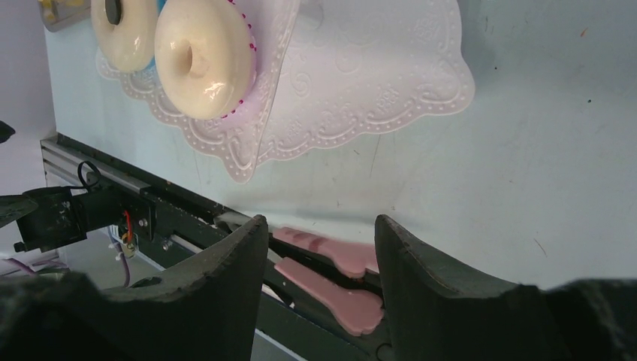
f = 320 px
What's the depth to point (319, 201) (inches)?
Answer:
~13.7 inches
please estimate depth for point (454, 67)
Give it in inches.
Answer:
~9.9 inches
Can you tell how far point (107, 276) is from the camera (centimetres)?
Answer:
~64.4 centimetres
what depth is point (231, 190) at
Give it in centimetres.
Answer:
~41.6 centimetres
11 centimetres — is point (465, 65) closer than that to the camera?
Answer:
no
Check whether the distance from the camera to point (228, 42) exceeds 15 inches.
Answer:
no
